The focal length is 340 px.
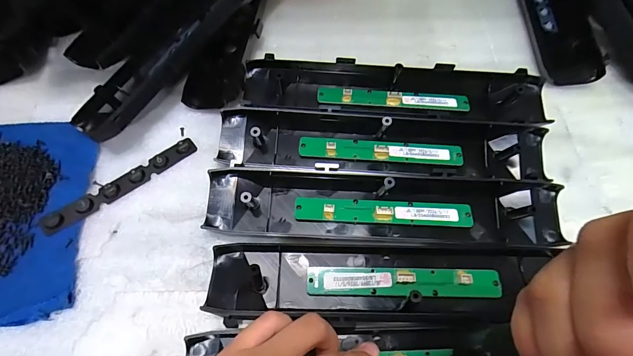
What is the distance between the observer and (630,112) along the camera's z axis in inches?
12.61

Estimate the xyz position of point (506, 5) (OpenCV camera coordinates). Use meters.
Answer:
(0.213, -0.193, 0.379)

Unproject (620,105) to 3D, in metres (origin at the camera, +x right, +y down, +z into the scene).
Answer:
(0.292, -0.069, 0.325)

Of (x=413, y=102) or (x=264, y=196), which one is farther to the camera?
(x=413, y=102)

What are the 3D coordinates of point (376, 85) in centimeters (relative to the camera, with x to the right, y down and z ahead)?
(5.7, -8.7, 32.0)

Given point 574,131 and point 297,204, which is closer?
point 297,204

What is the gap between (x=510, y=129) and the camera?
289 millimetres

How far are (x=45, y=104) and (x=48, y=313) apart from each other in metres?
0.191

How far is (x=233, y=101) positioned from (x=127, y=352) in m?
0.205

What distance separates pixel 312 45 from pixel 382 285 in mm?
248

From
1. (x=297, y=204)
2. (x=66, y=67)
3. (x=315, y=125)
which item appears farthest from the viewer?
(x=66, y=67)

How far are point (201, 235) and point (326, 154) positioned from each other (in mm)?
120

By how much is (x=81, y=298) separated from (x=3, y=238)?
79mm

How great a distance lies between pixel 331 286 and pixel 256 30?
0.245m

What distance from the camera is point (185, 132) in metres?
0.302

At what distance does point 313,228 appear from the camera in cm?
26.5

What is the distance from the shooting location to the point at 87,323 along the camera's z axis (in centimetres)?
23.6

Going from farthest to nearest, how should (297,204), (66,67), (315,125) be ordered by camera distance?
(66,67) > (315,125) > (297,204)

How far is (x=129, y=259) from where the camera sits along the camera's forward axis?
256 mm

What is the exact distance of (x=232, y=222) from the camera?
264 mm

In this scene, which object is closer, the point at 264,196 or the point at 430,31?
the point at 264,196

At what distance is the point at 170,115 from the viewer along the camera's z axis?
310 mm

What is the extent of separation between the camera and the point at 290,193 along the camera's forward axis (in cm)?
27.7
